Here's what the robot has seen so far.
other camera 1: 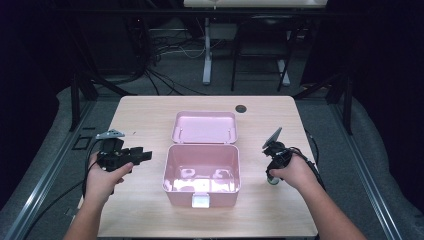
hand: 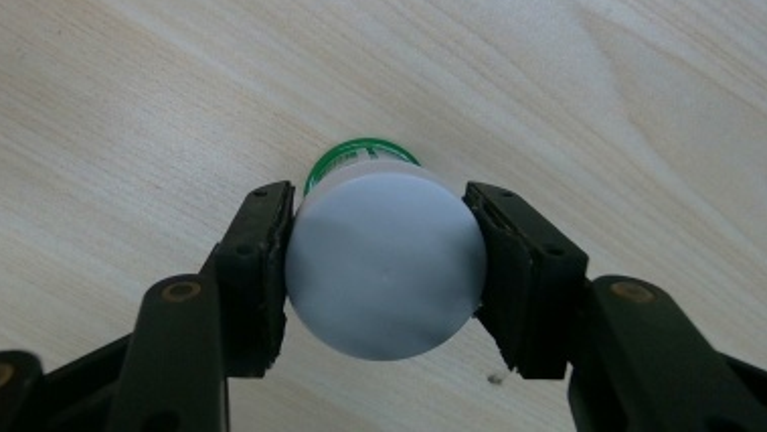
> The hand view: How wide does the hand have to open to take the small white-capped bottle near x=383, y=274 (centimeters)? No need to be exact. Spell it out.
Four centimetres
